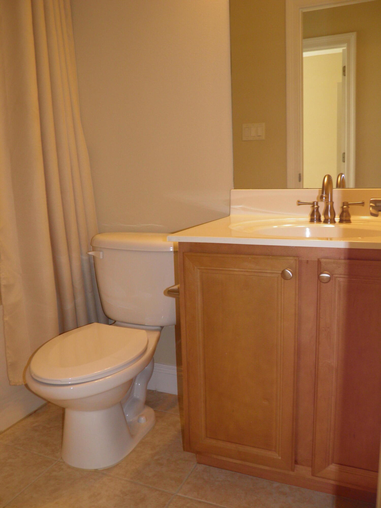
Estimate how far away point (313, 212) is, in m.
1.474
